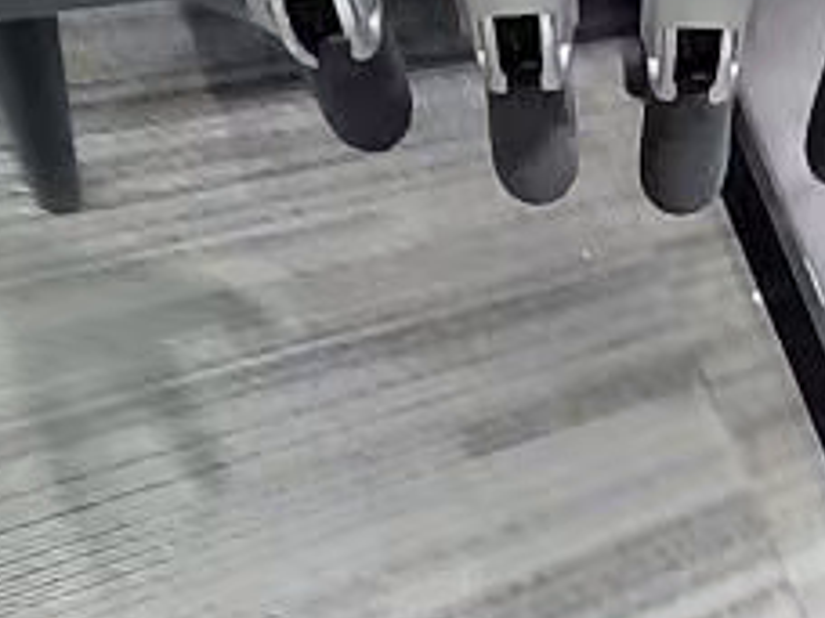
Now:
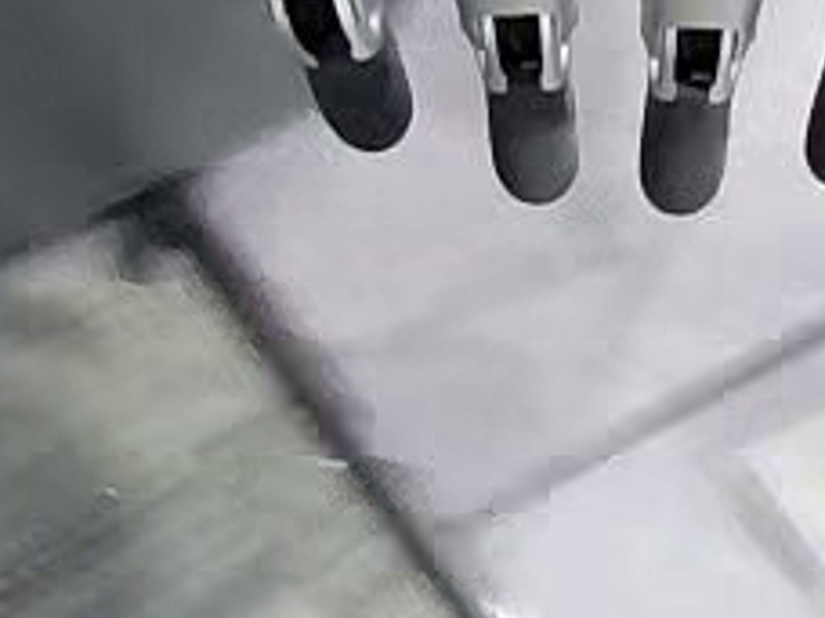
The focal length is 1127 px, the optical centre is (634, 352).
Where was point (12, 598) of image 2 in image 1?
[493, 304]
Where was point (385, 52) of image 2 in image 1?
on the gripper
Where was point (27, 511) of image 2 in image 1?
[519, 240]
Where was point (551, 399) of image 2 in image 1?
out of view
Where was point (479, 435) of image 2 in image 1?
out of view
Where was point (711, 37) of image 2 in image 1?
on the gripper
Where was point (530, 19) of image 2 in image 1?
on the gripper
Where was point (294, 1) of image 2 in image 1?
on the gripper
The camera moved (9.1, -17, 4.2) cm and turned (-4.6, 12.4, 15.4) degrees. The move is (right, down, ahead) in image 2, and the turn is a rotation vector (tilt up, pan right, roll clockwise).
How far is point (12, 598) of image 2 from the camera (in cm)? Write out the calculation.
Same point in image 1: (493, 304)
Lens distortion: small
Without the rotation = (493, 304) rotated by (4.6, -12.4, -15.4) degrees = (215, 284)
Parallax in y = 284 − 598 = -314 px
Pixels from centre = 284 − 352 = -68 px
Depth = (focal length × move down − pixels from centre × move ahead) / parallax = (1127 × (-17) − (-68) × 4.2) / (-314) = (-19159 − (-285.6)) / (-314) = -18873.4 / (-314) = 60.1 cm
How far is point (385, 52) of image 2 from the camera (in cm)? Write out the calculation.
Same point in image 1: it moves with the camera, so can't triangulate
Estimated depth ≈ 15.1 cm
